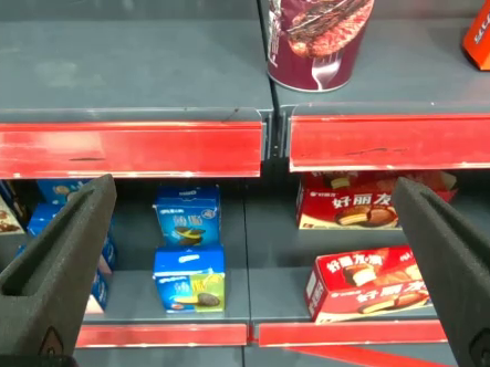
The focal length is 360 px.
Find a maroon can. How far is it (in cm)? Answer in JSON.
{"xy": [316, 27], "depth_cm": 24.7}
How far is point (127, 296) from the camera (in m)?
0.582
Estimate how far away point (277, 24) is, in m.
0.259
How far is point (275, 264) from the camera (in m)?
0.642
